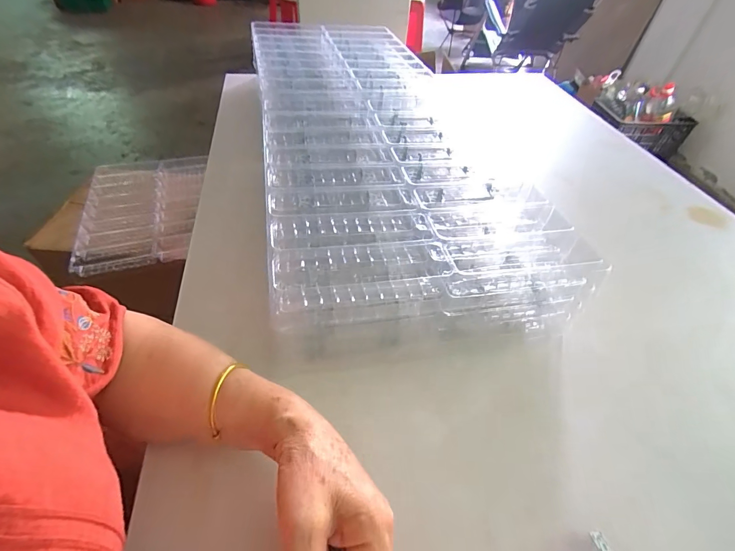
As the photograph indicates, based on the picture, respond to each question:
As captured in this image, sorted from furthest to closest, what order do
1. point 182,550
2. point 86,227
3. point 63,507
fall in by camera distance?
point 86,227 → point 182,550 → point 63,507

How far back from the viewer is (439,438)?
13.59 inches

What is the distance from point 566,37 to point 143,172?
230.6 cm

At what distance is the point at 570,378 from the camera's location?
0.391 meters

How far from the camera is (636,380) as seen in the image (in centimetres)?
39.1

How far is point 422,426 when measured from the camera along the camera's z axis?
1.154 ft

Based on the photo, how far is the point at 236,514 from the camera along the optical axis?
312mm

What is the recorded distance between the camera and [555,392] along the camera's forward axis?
0.380 meters

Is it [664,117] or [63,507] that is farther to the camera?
[664,117]

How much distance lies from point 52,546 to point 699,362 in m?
0.588

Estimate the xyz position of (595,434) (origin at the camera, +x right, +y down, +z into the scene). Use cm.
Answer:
(22.3, 15.5, 35.2)

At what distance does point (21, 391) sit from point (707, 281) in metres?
0.746

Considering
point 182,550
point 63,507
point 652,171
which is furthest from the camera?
point 652,171

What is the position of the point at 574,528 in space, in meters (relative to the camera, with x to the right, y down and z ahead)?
(0.173, 0.213, 0.303)

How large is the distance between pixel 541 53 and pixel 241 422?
2750 millimetres

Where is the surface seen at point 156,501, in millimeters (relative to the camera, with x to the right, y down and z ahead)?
(-180, 192, 308)

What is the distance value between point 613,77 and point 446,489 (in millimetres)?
2360

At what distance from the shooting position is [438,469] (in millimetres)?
327

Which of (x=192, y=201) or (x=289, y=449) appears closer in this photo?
(x=289, y=449)

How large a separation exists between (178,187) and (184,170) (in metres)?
0.082

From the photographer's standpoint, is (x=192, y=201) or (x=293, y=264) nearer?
(x=293, y=264)

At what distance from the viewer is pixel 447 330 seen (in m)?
0.420

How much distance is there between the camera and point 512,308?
16.50 inches
